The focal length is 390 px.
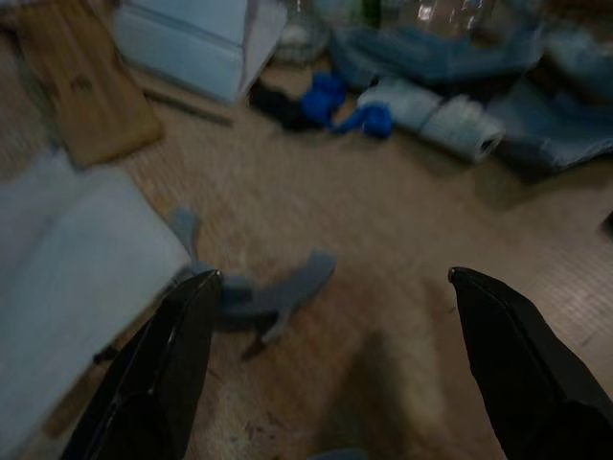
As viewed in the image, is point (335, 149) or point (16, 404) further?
point (335, 149)

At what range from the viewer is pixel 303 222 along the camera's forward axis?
168 millimetres

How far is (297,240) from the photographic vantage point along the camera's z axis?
163mm

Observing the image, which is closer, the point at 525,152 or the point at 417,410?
the point at 417,410

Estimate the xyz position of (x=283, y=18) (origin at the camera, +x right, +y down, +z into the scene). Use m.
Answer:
(-0.013, -0.118, 0.222)

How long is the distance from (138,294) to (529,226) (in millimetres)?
161

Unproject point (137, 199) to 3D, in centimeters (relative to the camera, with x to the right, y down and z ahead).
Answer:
(-6.7, -1.0, 15.4)

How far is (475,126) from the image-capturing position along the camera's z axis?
0.176m

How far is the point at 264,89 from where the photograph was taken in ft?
0.693

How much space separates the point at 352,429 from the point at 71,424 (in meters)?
0.085

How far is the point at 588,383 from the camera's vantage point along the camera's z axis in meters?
0.065

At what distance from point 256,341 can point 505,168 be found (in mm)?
143

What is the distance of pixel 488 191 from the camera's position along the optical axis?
18.1 cm

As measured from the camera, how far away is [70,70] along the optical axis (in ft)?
0.684

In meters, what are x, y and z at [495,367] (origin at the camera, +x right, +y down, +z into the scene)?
(0.040, 0.030, 0.083)

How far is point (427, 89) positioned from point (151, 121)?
0.457 feet

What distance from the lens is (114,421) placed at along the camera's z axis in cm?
6.1

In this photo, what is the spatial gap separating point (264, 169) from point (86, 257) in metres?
0.086

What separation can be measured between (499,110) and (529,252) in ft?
0.274

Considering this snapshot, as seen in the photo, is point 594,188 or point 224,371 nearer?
point 224,371

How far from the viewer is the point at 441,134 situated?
0.184 meters
